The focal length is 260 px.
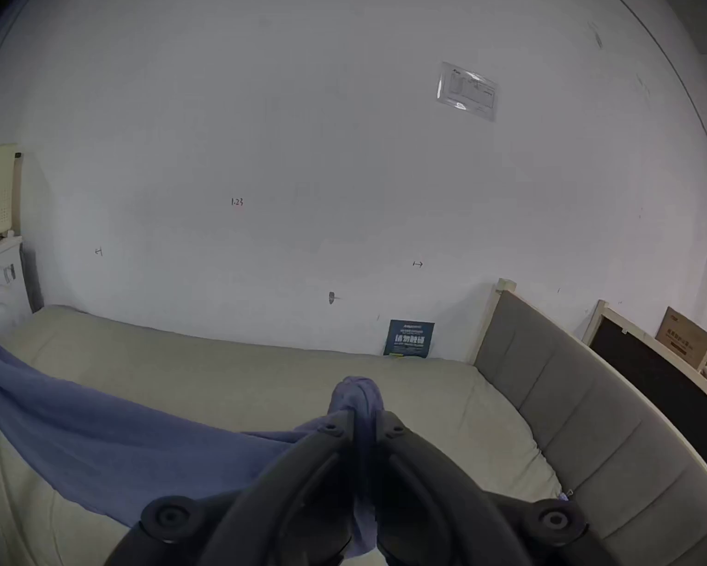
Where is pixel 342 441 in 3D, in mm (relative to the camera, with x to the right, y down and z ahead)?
(-5, 55, 81)

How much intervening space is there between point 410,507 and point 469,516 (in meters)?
0.025

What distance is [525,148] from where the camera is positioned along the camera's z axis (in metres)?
0.748

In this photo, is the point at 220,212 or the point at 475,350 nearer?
the point at 220,212

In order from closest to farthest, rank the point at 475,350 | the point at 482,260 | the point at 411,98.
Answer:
the point at 411,98
the point at 482,260
the point at 475,350

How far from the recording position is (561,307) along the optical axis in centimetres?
100.2

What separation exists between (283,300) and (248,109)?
63.2 centimetres

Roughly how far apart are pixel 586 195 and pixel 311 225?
1179 millimetres

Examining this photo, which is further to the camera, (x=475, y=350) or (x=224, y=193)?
(x=475, y=350)

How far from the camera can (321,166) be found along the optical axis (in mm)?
739

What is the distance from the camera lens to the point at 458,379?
0.804m

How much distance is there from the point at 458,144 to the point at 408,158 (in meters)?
0.184

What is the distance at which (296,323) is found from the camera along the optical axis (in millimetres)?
895

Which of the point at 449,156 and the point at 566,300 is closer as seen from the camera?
the point at 449,156

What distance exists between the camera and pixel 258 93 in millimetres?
639

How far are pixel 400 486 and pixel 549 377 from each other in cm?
71.3

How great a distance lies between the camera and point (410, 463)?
6.4 centimetres

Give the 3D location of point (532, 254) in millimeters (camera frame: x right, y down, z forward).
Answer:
(718, -126, 892)

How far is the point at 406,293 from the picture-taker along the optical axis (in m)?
0.899

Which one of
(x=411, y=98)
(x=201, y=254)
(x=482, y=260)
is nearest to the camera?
(x=411, y=98)

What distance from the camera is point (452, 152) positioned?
29.45 inches

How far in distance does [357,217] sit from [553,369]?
71.6 centimetres

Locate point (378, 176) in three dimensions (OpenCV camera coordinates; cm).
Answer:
(7.4, -32.8, 76.2)
